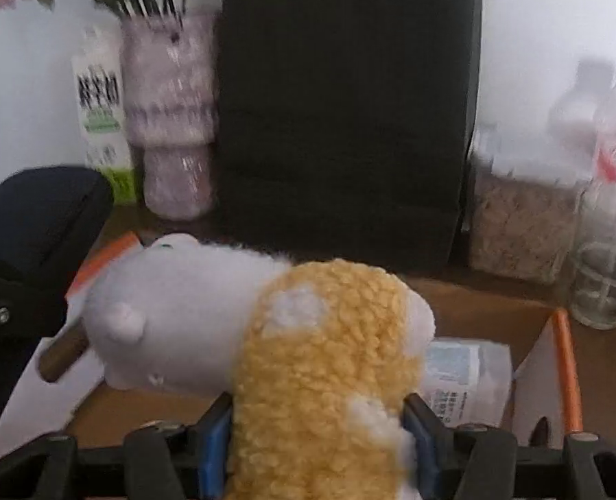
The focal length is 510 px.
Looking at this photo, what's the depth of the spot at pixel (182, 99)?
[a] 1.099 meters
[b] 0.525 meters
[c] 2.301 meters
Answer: b
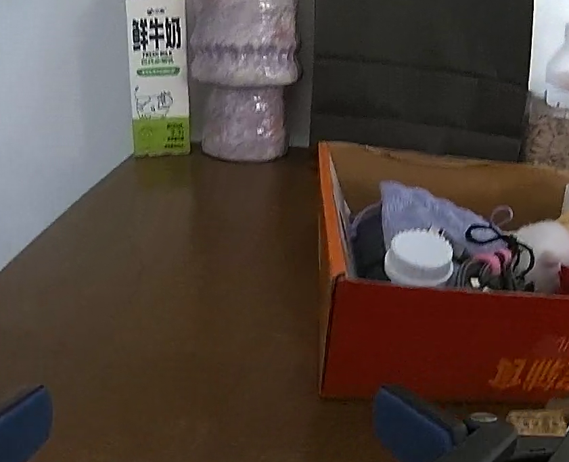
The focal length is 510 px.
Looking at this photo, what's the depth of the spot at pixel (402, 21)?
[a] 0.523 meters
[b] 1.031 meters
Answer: a
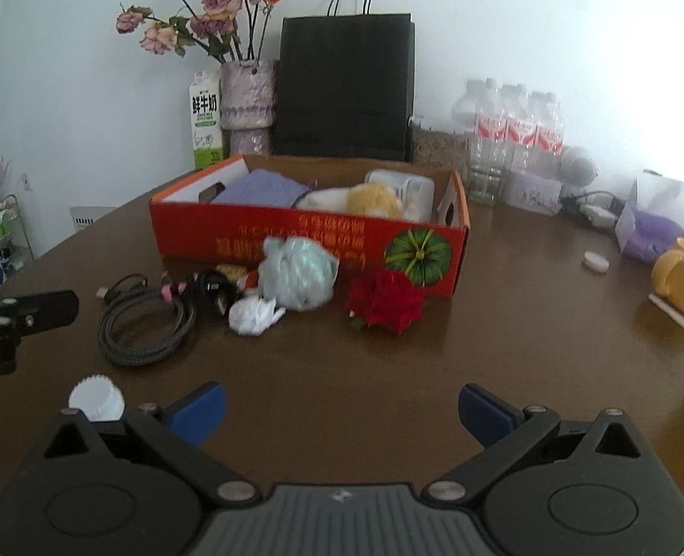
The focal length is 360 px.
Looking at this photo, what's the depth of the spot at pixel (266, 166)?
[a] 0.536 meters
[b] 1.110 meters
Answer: a
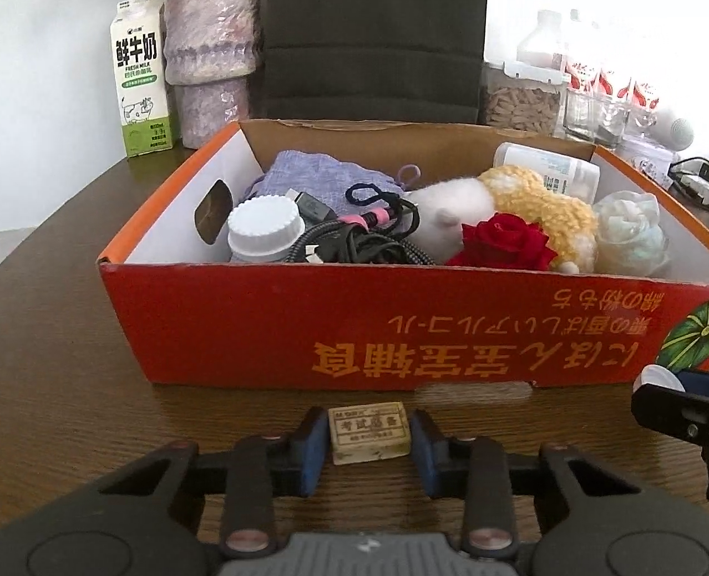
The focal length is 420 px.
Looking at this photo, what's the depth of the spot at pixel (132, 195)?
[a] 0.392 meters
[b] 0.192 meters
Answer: a
